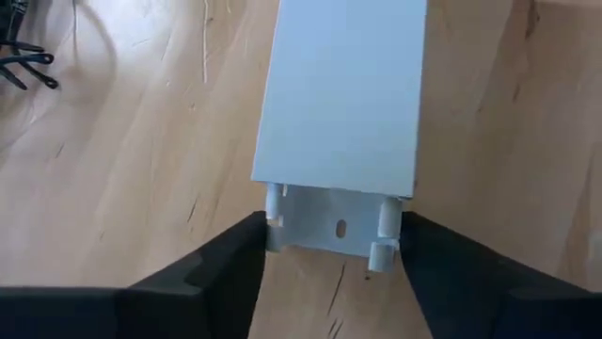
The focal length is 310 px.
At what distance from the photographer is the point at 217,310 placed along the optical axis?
0.063m

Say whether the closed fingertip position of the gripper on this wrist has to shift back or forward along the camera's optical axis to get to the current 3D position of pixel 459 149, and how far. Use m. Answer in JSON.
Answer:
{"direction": "forward", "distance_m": 0.020}

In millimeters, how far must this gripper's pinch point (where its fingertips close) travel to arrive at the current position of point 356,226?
12

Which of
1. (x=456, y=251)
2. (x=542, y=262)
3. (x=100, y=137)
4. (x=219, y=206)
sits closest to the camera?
(x=456, y=251)

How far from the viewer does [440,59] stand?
5.44 inches

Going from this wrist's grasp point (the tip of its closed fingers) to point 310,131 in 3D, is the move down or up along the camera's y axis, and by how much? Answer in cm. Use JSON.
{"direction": "up", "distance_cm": 3.2}

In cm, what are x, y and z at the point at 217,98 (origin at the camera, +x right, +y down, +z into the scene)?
(-4.6, -4.0, 16.4)

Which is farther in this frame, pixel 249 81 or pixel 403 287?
pixel 249 81

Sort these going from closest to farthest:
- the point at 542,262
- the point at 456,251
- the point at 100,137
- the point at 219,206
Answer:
the point at 456,251
the point at 542,262
the point at 219,206
the point at 100,137

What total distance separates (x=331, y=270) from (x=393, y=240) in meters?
0.044

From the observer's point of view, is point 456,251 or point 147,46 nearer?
point 456,251

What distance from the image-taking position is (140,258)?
0.158 m

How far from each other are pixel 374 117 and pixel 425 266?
0.045 meters

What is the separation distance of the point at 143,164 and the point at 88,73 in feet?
0.255

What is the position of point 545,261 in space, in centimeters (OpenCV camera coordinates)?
(9.2, 3.4, 11.5)

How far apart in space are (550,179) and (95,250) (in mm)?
222

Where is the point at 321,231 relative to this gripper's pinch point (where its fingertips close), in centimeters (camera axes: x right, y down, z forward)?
(-0.3, 0.4, 0.8)

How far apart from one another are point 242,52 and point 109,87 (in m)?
0.089

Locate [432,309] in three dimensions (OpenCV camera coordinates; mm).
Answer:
(36, 38, 84)

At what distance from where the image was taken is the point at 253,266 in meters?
0.087

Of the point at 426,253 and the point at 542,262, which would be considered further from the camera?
the point at 542,262

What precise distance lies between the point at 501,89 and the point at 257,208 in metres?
0.121

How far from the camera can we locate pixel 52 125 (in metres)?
0.191

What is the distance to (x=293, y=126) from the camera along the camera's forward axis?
9.5cm

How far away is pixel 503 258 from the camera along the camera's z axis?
7.0cm

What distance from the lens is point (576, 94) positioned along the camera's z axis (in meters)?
0.122

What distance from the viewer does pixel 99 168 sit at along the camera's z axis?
0.576ft
